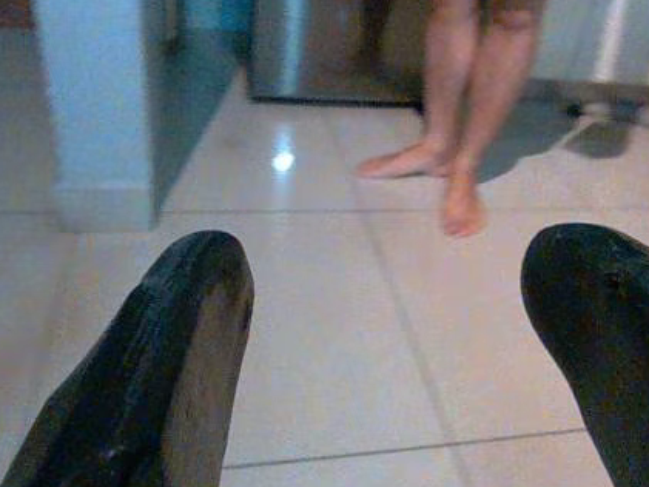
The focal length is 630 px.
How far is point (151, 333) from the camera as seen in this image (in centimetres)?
7.1

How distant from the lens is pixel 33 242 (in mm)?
1058

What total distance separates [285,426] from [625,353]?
2.640 ft

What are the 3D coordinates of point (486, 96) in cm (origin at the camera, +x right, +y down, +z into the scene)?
(30.6, -27.8, 116.0)

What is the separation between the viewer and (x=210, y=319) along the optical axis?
0.08m

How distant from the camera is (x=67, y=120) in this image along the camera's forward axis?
98.9 cm

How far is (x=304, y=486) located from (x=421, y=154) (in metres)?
0.75

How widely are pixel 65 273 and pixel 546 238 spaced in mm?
1006

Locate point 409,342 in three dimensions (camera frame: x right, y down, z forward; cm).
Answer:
(12.9, 15.0, 96.2)

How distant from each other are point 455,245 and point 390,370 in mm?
330

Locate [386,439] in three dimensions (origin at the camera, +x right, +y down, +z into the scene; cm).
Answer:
(8.1, 25.7, 83.8)

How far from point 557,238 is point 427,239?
3.523ft

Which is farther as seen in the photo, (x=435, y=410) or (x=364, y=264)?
(x=364, y=264)

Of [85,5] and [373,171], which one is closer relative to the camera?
[85,5]

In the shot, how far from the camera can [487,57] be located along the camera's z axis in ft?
3.69

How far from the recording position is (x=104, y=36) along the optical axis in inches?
36.29

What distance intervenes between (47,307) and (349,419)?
476mm

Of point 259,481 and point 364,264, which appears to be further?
point 364,264

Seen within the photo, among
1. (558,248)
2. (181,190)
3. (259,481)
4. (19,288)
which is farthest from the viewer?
(181,190)

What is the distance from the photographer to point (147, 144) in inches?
40.80

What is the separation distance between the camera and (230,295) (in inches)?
3.69

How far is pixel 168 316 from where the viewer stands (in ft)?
0.24

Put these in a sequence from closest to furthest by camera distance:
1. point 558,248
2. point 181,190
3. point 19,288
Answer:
point 558,248 → point 19,288 → point 181,190
